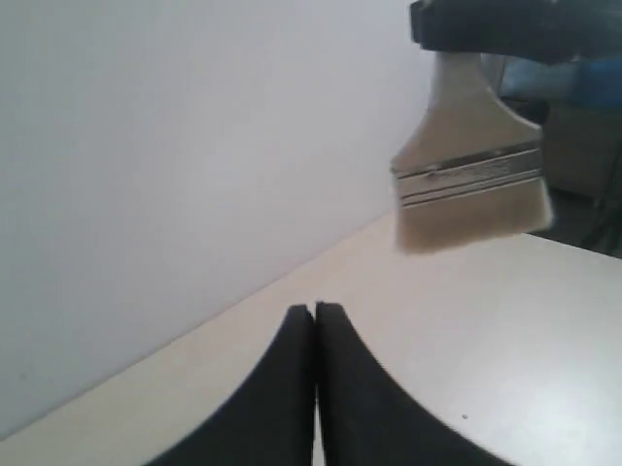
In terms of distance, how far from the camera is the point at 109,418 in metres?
0.38

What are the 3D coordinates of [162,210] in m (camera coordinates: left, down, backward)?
(0.125, -0.001, -0.408)

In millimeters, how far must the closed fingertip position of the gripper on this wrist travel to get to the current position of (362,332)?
433

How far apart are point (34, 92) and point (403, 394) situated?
292 mm

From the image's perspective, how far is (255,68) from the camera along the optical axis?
1.528 feet

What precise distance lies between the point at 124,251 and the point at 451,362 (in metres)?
0.34

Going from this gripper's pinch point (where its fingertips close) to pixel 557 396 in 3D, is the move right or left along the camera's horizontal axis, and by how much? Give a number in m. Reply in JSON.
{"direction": "right", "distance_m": 0.237}

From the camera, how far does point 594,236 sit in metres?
1.55

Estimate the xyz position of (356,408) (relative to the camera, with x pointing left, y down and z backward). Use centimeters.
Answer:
(-0.7, 3.0, -7.2)

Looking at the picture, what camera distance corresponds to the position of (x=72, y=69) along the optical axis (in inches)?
11.85

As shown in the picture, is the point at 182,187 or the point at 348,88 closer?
the point at 182,187

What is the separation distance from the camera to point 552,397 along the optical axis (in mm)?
463

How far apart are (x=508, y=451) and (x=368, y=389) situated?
1.268ft

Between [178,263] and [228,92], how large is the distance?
0.17 m

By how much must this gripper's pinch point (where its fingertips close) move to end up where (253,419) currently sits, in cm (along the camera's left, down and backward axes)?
(1.0, -0.2, 5.0)

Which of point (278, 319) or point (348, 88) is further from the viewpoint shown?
point (348, 88)

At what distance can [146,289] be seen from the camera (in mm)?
421

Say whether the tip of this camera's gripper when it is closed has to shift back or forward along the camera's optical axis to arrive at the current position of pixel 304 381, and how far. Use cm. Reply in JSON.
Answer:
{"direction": "back", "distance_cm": 3.7}

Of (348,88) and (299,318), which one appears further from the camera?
(348,88)

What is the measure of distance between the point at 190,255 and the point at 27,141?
0.20m

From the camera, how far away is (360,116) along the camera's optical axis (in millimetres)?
699

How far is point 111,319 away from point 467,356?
0.36 m

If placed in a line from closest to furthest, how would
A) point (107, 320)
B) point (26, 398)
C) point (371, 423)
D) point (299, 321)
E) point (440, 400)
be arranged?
point (371, 423) → point (299, 321) → point (26, 398) → point (107, 320) → point (440, 400)

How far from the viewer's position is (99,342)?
39.4cm

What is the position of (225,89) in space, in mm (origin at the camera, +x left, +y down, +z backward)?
(75, -110, -432)

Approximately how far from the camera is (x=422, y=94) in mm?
877

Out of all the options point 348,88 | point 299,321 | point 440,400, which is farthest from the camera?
point 348,88
